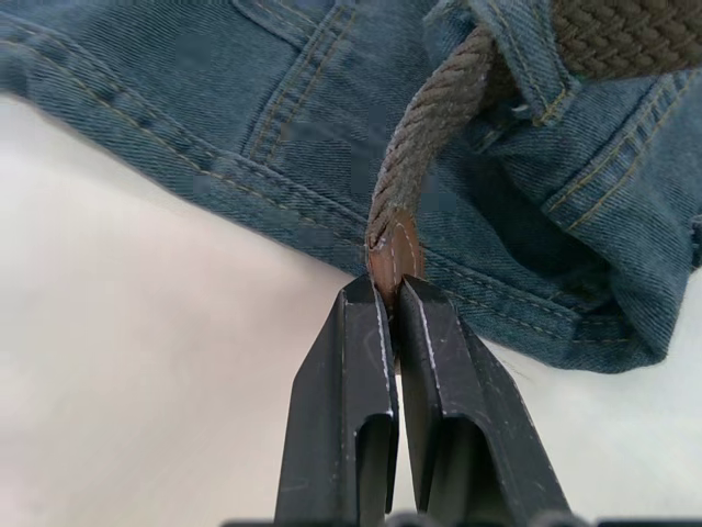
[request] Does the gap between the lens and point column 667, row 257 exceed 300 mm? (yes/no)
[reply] no
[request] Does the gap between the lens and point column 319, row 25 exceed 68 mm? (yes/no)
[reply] yes
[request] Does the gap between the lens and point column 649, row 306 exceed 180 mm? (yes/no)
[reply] no
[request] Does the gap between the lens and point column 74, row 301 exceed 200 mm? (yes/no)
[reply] no
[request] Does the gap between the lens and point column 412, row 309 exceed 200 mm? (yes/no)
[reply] no
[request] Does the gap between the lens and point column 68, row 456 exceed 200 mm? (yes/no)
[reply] no
